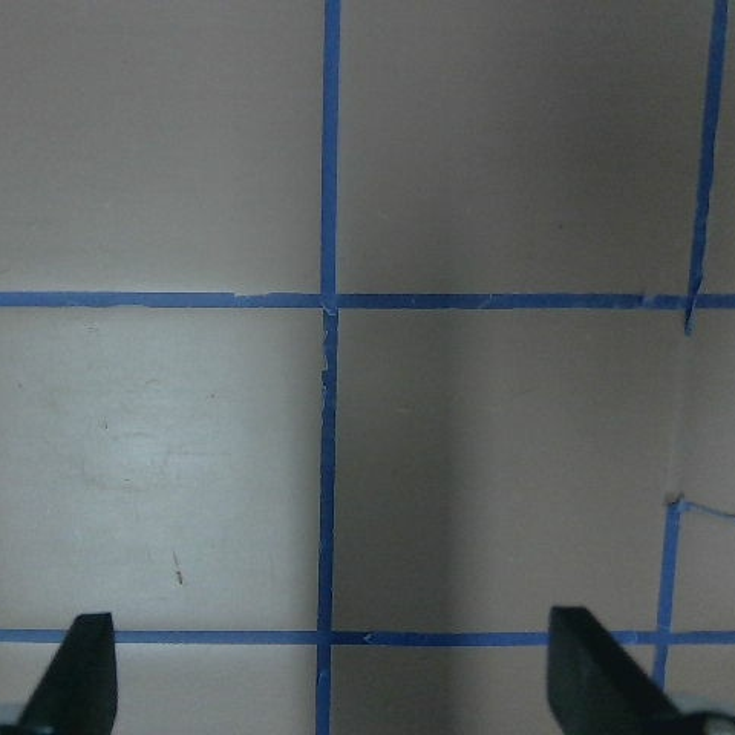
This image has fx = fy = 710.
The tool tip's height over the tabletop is 32.6 centimetres.
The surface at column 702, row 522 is 0.0 centimetres above the tabletop.
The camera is 47.6 centimetres above the tabletop.
